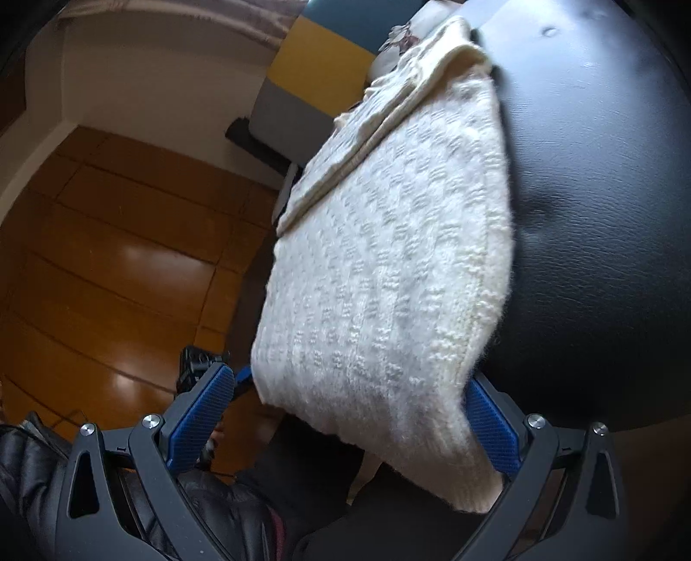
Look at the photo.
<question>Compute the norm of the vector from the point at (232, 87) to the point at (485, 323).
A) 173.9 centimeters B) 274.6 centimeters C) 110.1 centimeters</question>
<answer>A</answer>
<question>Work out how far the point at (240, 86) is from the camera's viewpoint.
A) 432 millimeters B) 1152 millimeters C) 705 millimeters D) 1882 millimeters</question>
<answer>B</answer>
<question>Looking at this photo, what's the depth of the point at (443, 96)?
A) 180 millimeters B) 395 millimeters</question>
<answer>A</answer>
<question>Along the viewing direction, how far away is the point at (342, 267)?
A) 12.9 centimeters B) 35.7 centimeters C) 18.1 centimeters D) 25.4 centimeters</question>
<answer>D</answer>
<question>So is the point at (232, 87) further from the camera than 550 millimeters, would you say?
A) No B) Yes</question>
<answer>B</answer>
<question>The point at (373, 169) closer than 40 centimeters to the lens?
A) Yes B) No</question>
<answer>A</answer>
